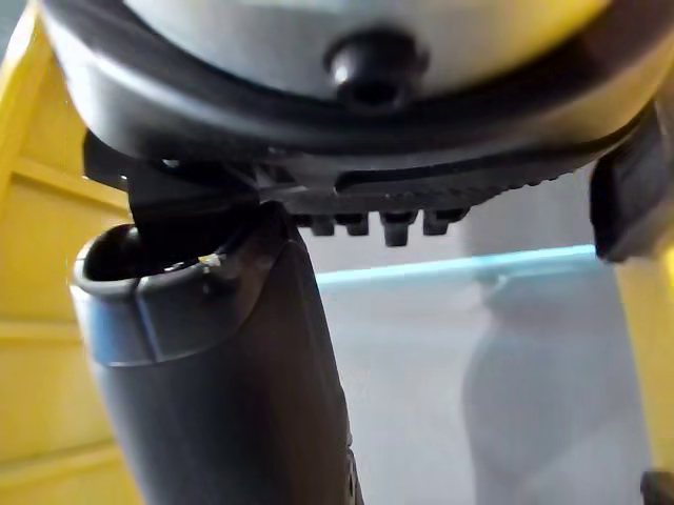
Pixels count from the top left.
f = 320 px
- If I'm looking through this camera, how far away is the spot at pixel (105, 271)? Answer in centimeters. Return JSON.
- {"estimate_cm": 6.8}
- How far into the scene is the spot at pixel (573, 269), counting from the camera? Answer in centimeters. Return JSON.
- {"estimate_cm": 12.7}
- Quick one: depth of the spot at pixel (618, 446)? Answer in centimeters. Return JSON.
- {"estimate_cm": 15.8}
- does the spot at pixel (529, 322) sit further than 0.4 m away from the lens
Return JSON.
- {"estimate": false}
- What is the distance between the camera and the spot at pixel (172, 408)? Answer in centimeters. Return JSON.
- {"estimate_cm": 6.0}
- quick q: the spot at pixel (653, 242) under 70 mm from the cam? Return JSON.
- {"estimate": false}
